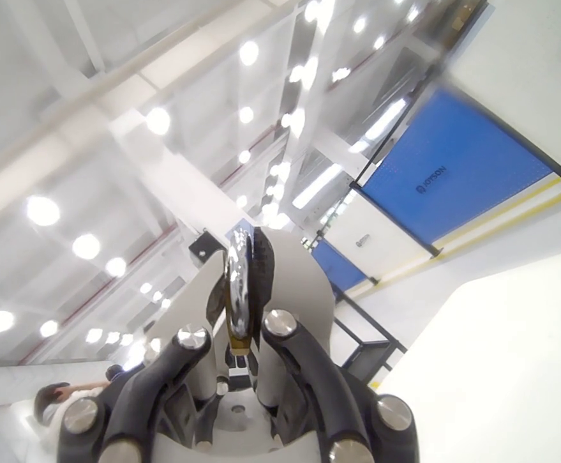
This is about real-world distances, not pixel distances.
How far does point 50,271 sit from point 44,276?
0.083 metres

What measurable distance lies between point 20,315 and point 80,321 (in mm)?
1104

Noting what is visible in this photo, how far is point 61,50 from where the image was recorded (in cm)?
230.9

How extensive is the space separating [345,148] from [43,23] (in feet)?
15.292

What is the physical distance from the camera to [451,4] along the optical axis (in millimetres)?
5205

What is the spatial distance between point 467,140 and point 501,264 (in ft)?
3.073

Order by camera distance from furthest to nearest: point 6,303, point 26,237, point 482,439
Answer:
1. point 6,303
2. point 26,237
3. point 482,439

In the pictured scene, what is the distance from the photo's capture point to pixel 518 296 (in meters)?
0.485

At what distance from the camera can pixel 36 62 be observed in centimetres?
216.7

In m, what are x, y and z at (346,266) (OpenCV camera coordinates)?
(0.927, 0.495, 4.428)

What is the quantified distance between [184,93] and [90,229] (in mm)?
2015

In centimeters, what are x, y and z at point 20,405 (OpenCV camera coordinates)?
(-369.0, 246.0, 369.4)

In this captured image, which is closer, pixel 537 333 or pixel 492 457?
pixel 492 457

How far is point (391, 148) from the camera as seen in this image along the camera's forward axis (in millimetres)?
2902

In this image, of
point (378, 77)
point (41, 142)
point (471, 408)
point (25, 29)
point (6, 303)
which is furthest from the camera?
point (378, 77)

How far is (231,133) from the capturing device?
181.26 inches

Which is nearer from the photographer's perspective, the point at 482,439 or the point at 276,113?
the point at 482,439

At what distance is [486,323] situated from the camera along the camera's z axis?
19.59 inches

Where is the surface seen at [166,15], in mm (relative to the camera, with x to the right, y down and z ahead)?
(-1031, -1970, 2783)

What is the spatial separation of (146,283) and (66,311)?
1414 mm

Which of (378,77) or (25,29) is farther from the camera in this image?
(378,77)

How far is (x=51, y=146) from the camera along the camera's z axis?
2365 mm

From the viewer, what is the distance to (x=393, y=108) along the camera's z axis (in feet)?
19.545
